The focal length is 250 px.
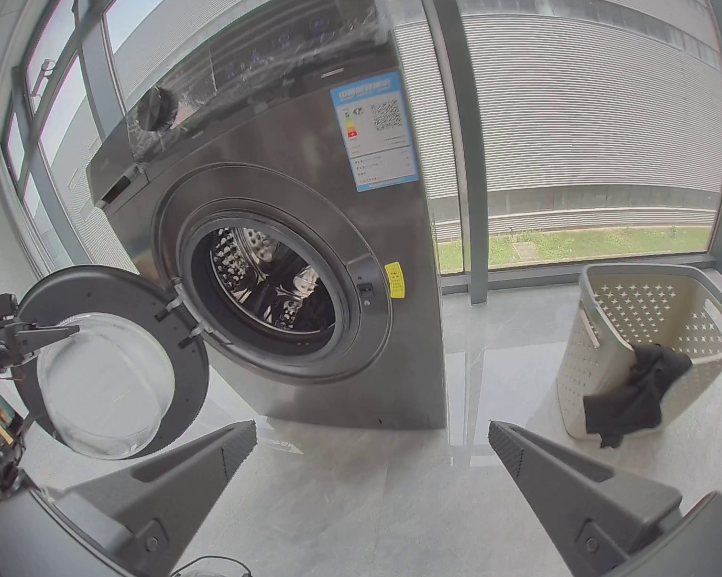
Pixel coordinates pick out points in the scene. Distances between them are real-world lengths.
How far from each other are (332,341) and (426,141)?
72.1 centimetres

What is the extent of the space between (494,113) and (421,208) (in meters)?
0.71

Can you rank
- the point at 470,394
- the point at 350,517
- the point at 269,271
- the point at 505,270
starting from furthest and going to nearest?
1. the point at 505,270
2. the point at 269,271
3. the point at 470,394
4. the point at 350,517

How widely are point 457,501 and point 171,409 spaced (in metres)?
0.68

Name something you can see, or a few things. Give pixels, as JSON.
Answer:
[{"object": "basket", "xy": [642, 272]}]

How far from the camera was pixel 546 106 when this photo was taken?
576 mm

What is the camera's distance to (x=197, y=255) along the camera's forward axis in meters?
0.40

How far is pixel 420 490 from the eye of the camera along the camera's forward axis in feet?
1.52

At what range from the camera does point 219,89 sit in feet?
0.67

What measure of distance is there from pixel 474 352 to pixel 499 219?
20.29 inches

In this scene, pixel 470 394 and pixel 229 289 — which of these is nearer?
pixel 229 289

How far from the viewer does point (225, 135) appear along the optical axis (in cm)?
24.4

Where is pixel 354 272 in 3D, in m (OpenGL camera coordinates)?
(-0.010, 0.022, -0.340)

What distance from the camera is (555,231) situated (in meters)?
0.82

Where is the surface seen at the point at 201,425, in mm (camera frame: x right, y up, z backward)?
(-602, -508, -756)

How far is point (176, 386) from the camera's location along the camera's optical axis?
0.45m

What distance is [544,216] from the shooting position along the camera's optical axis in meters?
0.80
